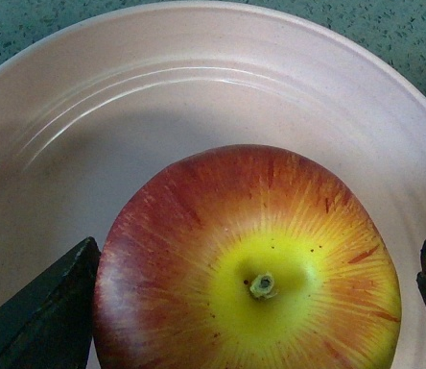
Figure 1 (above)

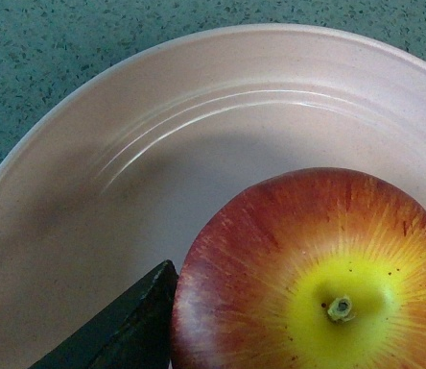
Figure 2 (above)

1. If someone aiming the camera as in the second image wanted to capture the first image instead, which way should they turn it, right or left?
right
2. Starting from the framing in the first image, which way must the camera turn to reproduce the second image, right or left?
left
